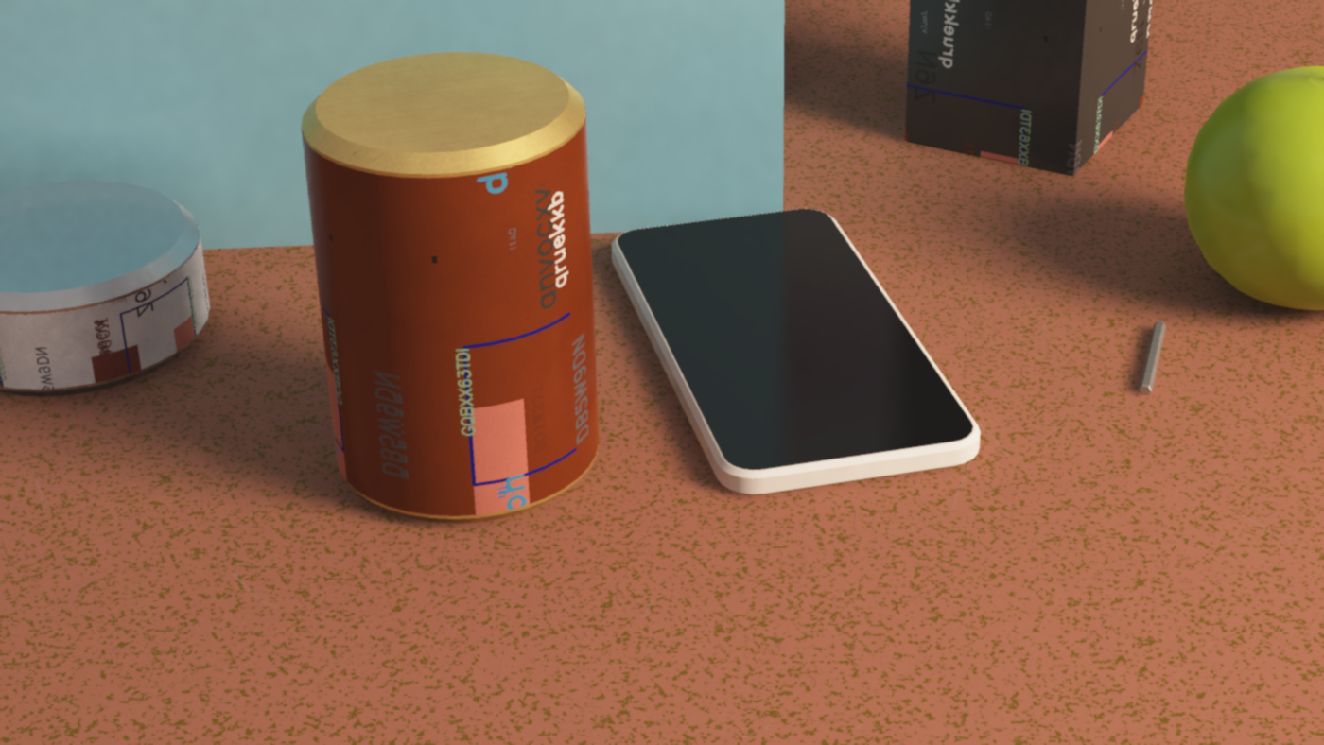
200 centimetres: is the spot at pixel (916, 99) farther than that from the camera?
No

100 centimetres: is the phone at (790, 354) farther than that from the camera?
No

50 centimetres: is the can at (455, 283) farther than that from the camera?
Yes

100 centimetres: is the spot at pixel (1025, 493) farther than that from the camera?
No

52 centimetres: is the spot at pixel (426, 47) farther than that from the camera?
Yes

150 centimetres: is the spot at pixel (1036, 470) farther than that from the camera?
No

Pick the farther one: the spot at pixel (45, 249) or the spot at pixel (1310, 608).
The spot at pixel (45, 249)

